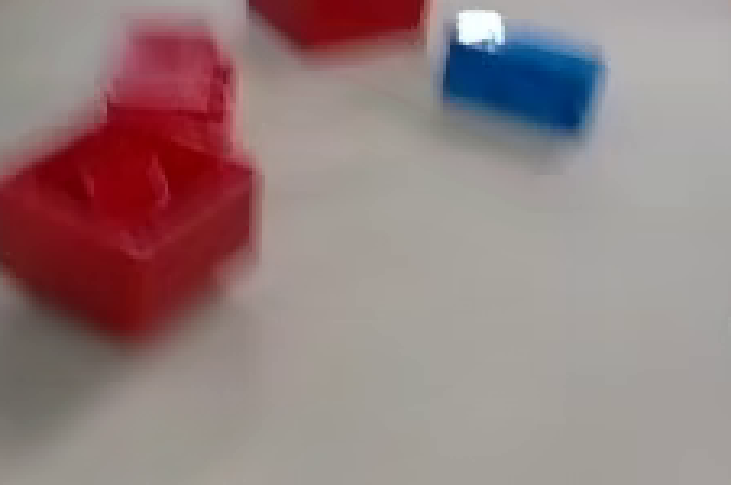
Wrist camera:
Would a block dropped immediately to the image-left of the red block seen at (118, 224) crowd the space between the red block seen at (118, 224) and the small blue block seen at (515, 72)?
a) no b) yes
a)
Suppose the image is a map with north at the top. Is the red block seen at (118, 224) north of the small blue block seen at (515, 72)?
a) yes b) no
b)
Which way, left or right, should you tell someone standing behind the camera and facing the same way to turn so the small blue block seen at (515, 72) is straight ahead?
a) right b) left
a)
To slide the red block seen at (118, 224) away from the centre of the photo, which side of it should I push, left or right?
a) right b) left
a)
